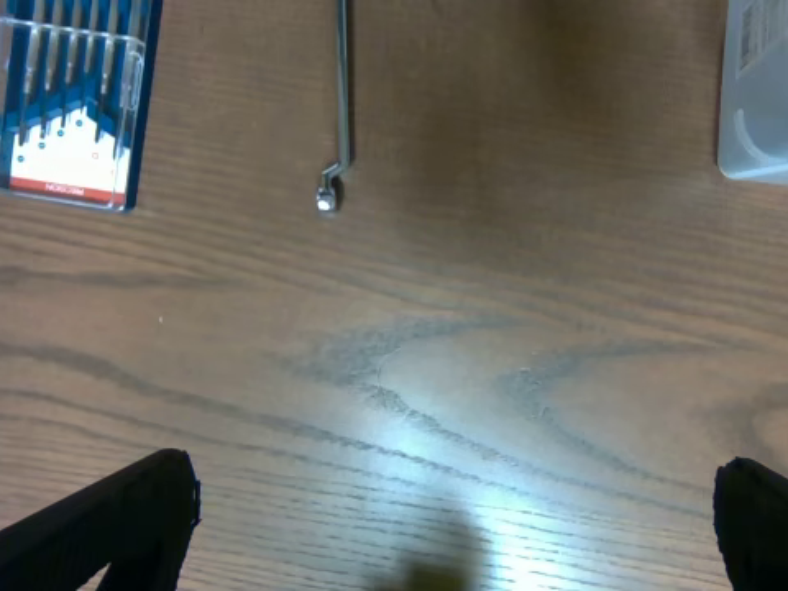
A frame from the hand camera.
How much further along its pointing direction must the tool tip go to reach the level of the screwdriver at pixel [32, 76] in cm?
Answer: 22.2
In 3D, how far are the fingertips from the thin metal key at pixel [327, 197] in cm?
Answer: 20.3
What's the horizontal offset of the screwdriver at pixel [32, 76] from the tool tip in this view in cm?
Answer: 21.9 to the left
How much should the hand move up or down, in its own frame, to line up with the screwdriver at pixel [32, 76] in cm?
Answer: 5.4 up
